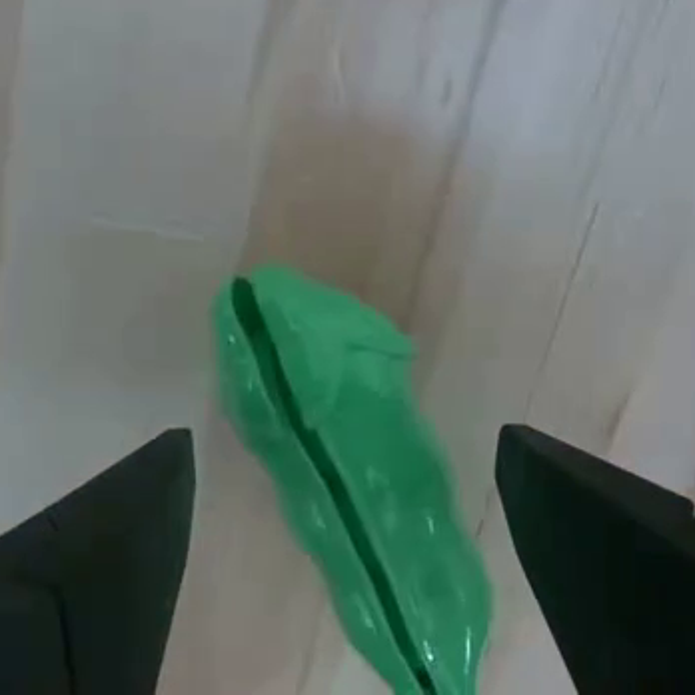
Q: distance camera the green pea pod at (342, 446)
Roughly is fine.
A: 0.11 m
